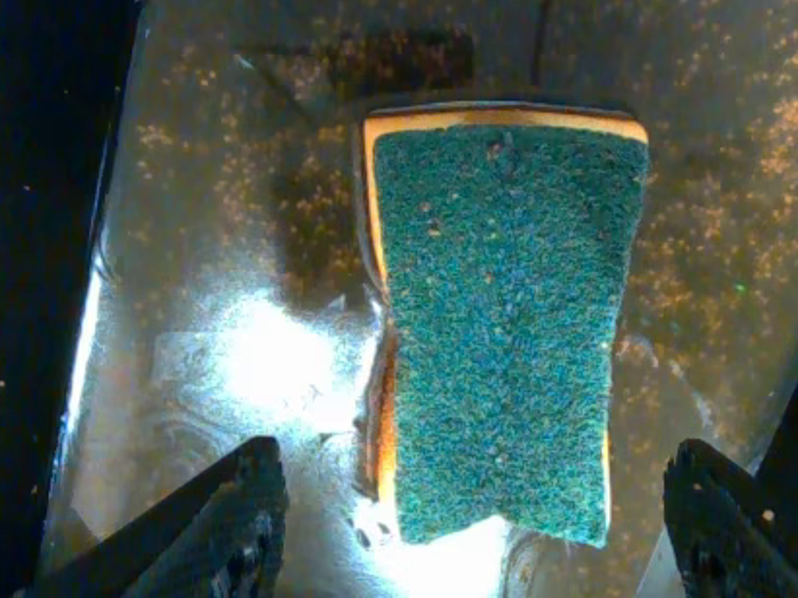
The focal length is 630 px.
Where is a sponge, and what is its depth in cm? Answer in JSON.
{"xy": [503, 189], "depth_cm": 11.6}
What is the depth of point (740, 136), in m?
0.151
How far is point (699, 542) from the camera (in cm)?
8.4
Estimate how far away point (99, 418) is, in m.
0.147
